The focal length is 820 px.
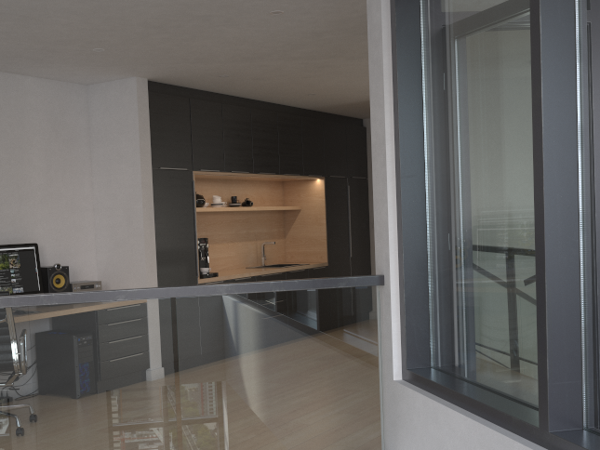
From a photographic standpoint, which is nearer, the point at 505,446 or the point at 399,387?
the point at 505,446

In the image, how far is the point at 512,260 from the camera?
3.15 m

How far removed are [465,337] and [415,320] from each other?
384 millimetres

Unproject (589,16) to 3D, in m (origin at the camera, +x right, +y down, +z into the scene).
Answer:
(0.89, -0.64, 2.64)

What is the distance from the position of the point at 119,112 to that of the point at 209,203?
200 centimetres

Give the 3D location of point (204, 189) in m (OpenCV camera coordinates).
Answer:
(-1.05, -0.39, 9.03)

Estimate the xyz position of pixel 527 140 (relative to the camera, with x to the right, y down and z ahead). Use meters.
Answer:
(0.81, -0.30, 3.02)

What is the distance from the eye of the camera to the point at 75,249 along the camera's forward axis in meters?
7.36

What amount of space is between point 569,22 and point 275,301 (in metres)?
1.83

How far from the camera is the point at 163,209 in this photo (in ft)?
24.7

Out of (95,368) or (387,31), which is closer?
(95,368)

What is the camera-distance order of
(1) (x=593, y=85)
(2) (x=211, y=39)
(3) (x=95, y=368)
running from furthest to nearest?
(2) (x=211, y=39) > (3) (x=95, y=368) > (1) (x=593, y=85)

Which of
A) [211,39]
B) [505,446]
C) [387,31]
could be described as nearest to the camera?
[505,446]

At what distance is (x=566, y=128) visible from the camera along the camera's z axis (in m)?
2.71

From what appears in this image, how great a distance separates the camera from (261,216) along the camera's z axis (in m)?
10.0

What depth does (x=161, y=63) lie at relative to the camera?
22.1 ft

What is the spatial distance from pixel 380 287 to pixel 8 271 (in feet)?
12.1

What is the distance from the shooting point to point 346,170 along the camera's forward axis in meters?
10.7

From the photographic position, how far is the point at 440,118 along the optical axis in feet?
12.2

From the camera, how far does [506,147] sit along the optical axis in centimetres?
317

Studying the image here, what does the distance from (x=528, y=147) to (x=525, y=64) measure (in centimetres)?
29

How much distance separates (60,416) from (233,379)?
807 millimetres

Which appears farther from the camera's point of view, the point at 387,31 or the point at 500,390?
the point at 387,31
